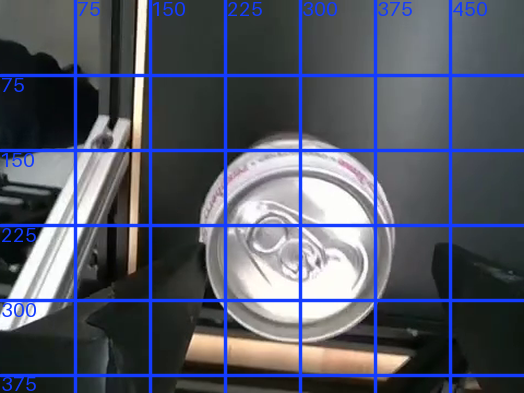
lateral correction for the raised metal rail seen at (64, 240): Left.
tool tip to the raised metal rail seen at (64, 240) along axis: 3 inches.
